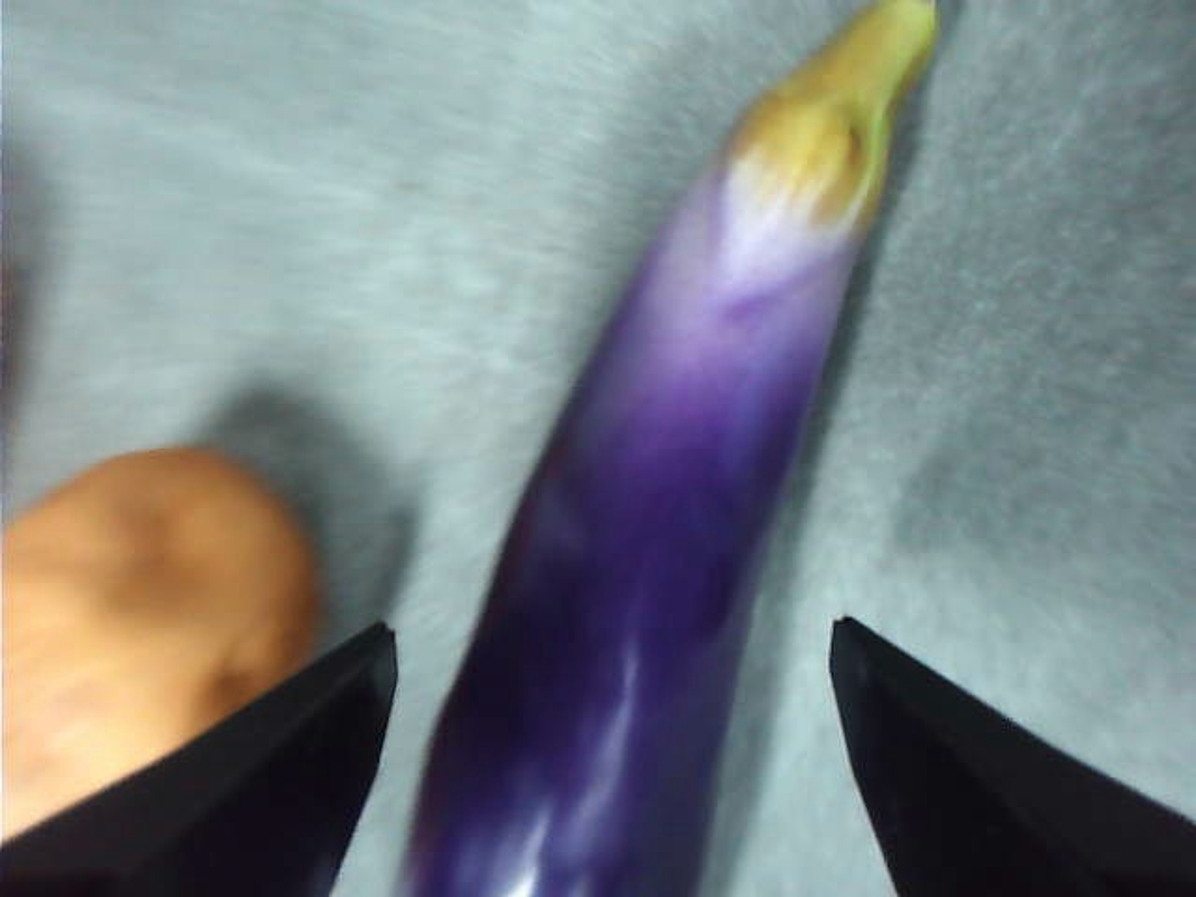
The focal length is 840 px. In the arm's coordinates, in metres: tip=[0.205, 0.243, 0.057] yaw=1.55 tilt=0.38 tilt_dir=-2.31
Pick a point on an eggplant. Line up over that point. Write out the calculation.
Eggplant: pixel (654, 542)
Spot straight below the gripper: (619, 648)
Offset right in the picture ~ 0.008 m
Offset up in the picture ~ 0.018 m
Picture right, in the arm's axes = (cos(yaw), sin(yaw)) = (cos(1.55), sin(1.55)) = (0.021, 1.000)
Picture up, in the arm's axes = (-sin(yaw), cos(yaw)) = (-1.000, 0.021)
Move = offset right * picture right + offset up * picture up = 0.008 * (0.021, 1.000) + 0.018 * (-1.000, 0.021) = (-0.018, 0.008) m
Goal = tip + move = (0.205, 0.243) + (-0.018, 0.008) = (0.187, 0.251) m
Length of the move = sqrt((-0.018)**2 + 0.008**2) = 0.01970 m
Lined up before moving (within 0.02 m)? 0.01970 < 0.02, so yes
